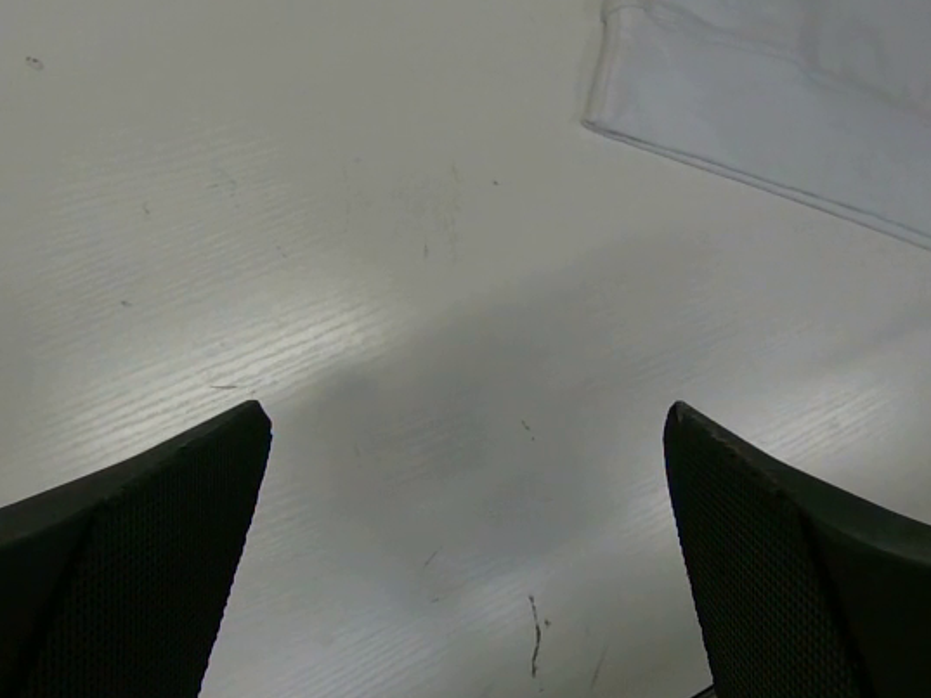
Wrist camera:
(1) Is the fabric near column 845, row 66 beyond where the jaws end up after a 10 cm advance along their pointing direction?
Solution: Yes
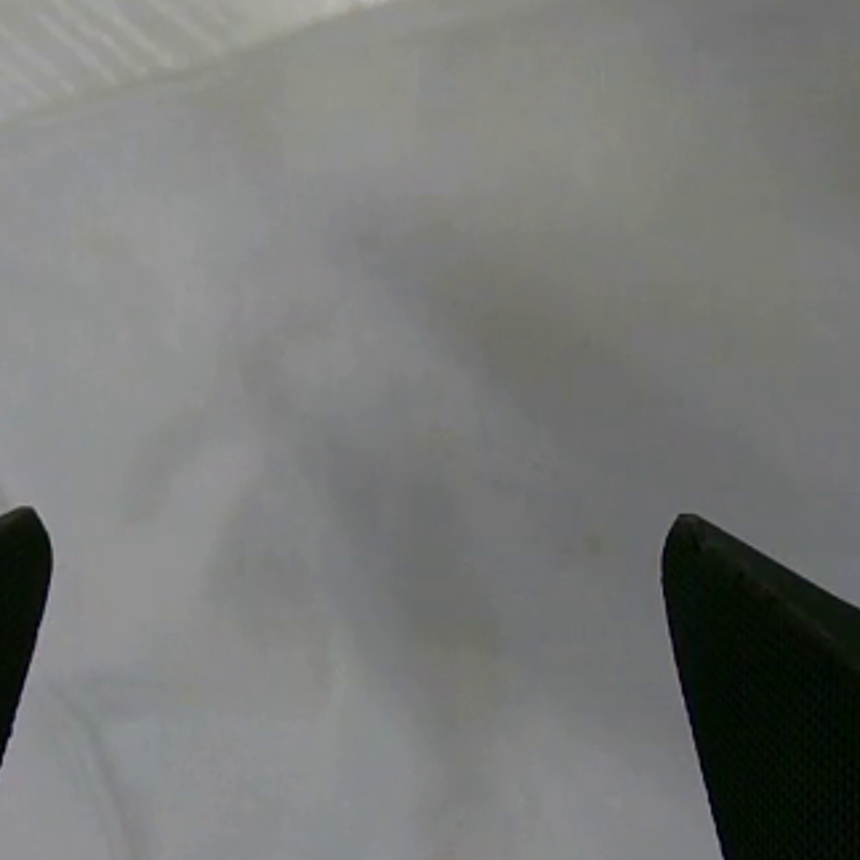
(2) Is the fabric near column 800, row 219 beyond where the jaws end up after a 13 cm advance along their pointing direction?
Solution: No
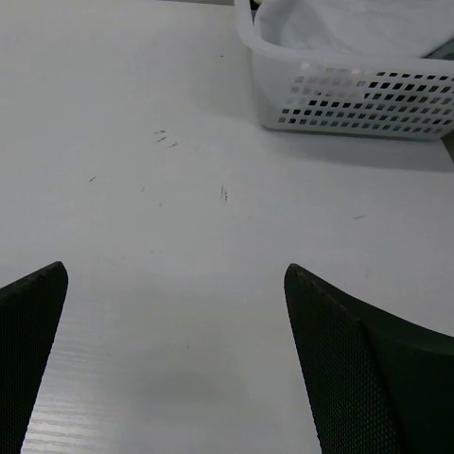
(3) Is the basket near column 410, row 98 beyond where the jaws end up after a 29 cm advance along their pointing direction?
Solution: No
